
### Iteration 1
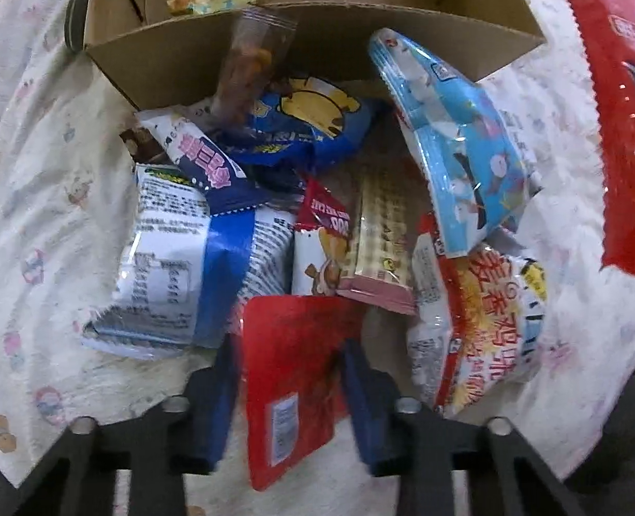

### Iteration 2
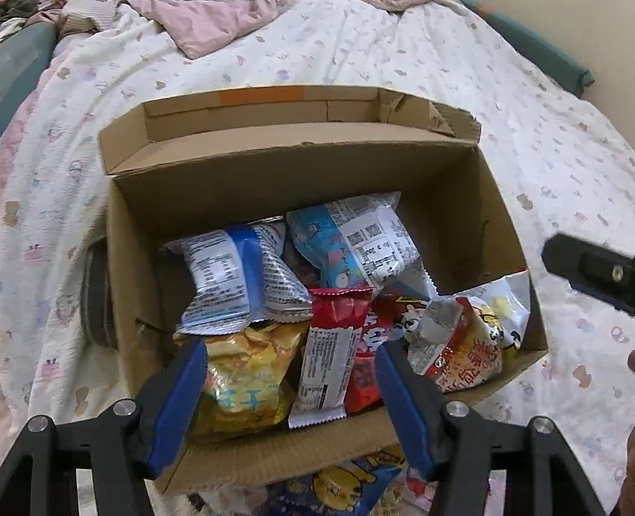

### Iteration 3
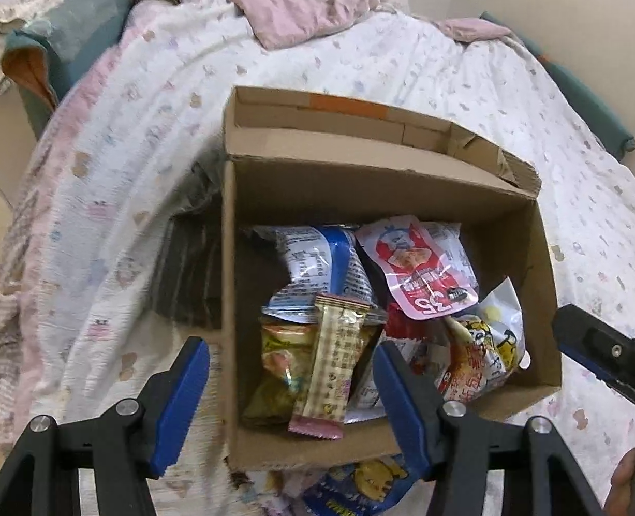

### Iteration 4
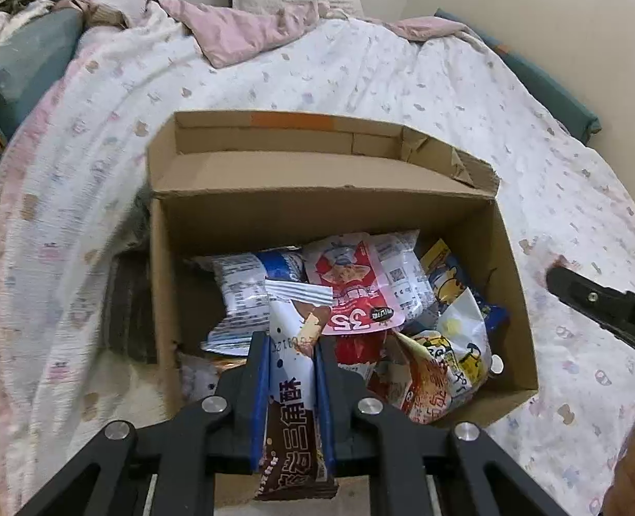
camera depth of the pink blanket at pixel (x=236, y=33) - 607 mm
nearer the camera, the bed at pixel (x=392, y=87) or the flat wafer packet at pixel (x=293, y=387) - the flat wafer packet
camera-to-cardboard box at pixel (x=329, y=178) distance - 224 mm
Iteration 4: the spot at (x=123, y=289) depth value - 214 mm
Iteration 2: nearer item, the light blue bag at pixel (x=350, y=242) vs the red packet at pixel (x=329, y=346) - the red packet
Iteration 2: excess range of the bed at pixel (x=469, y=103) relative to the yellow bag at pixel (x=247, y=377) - 303 mm
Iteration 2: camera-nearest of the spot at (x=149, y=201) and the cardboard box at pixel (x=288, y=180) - the spot at (x=149, y=201)
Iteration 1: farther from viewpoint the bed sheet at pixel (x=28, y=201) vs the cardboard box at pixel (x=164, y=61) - the bed sheet
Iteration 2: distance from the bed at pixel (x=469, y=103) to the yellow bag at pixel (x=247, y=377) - 572 mm
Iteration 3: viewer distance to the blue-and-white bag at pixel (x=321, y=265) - 216 mm
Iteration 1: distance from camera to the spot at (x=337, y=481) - 139 mm
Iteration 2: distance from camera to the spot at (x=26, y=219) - 219 mm
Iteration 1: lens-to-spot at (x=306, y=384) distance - 106 mm
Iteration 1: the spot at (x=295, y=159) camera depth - 143 mm
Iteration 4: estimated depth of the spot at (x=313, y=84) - 523 mm
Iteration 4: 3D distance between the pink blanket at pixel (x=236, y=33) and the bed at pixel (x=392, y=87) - 388 mm
